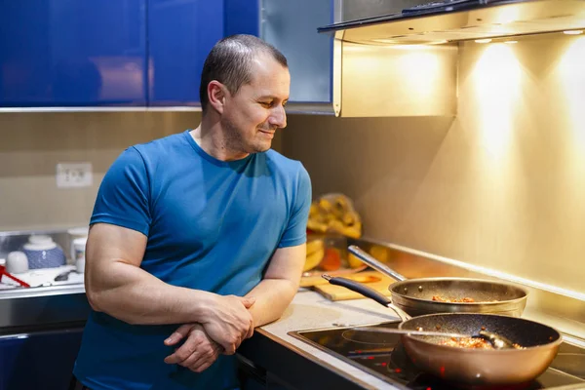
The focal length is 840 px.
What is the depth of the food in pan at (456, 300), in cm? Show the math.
Edge pixels: (432, 298), (474, 300)
Real size ≈ 9.9 cm
Size in the image = √((474 - 432)² + (300 - 298)²) = 42 px
Depth = focal length · real size / size in the image = 840 · 9.9 / 42 = 198.0 cm
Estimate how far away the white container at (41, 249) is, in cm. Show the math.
Edge pixels: (23, 252), (64, 252)
Real size ≈ 13.3 cm
Size in the image = 64 - 23 = 41 px
Depth = focal length · real size / size in the image = 840 · 13.3 / 41 = 272.5 cm
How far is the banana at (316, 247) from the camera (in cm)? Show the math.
Edge pixels: (306, 247), (323, 247)
Real size ≈ 5.5 cm
Size in the image = 323 - 306 = 17 px
Depth = focal length · real size / size in the image = 840 · 5.5 / 17 = 271.8 cm
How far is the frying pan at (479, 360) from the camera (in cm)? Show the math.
Edge pixels: (401, 342), (559, 348)
Real size ≈ 27.5 cm
Size in the image = √((559 - 401)² + (348 - 342)²) = 158 px
Depth = focal length · real size / size in the image = 840 · 27.5 / 158 = 146.2 cm
